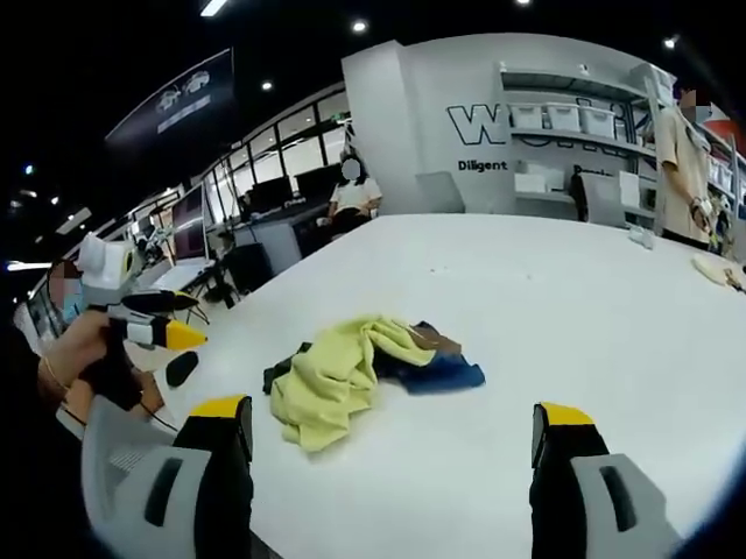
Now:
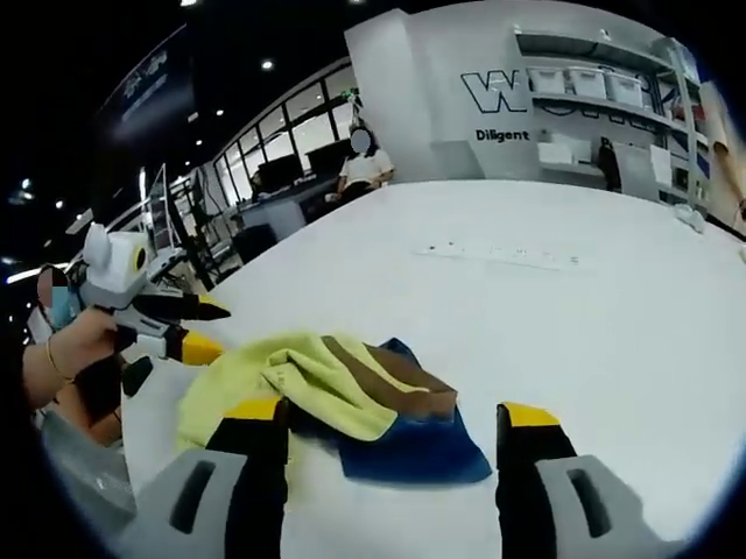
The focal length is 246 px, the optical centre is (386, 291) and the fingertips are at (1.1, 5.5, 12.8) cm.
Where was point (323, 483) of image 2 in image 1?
[394, 399]
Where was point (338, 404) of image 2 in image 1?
[403, 349]
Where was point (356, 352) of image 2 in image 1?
[406, 326]
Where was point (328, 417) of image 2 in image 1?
[400, 355]
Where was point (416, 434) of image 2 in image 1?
[445, 363]
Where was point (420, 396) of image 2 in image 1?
[443, 345]
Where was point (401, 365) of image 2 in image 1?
[429, 333]
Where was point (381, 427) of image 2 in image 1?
[429, 357]
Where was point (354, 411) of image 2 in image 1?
[413, 352]
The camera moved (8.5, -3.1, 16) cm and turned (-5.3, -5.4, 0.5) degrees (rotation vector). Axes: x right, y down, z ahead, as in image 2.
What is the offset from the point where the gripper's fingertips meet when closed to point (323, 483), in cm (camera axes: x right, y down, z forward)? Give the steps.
Same point in image 1: (394, 399)
Lens distortion: too large to triangulate
Depth: about 13.3 cm
Right of the camera: about -4.6 cm
Down from the camera: about 13.8 cm
From the fingertips = (right, down, depth) - fingertips = (-4.6, 13.8, 13.3) - (1.1, 5.5, 12.8) = (-5.7, 8.3, 0.5) cm
Would closing now pinch that exact spot? no
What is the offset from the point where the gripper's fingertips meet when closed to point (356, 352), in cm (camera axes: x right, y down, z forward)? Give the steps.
Same point in image 1: (406, 326)
Lens distortion: small
With the camera's turn undone = (406, 326) rotated by (5.3, 5.4, -0.5) degrees = (430, 303)
Disparity in x = 430 - 356 = 74 px
Pixels from centre = 430 - 386 = 44 px
Depth = (focal length * move right - pixels from centre * move ahead) / disparity = (246 * 8.5 - 44 * 16) / 74 = (2091 - 704) / 74 = 1387 / 74 = 18.7 cm
Right of the camera = (x - centre x) * depth / focal length = (356 - 386) * 18.7 / 246 = -2.3 cm
Down from the camera = (y - centre y) * depth / focal length = (352 - 291) * 18.7 / 246 = 4.6 cm
From the fingertips = (right, down, depth) - fingertips = (-2.3, 4.6, 18.7) - (1.1, 5.5, 12.8) = (-3.4, -0.9, 5.9) cm
Would closing now pinch that exact spot? no
